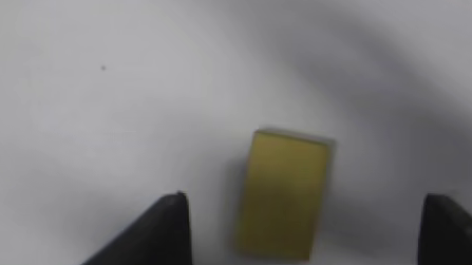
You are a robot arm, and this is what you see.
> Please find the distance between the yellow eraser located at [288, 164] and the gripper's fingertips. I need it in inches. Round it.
1 in
